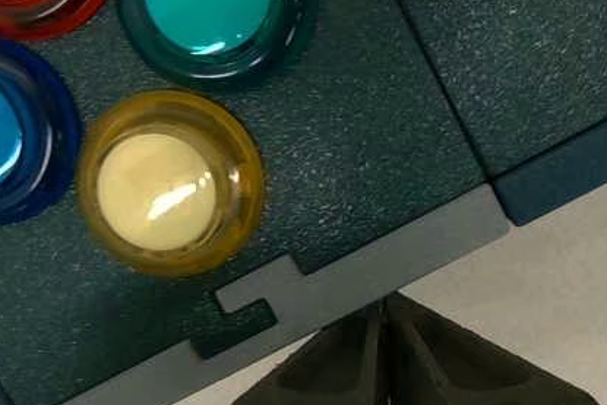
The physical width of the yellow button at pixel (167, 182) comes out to 1.3 inches.
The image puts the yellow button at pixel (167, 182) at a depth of 4.2 inches.
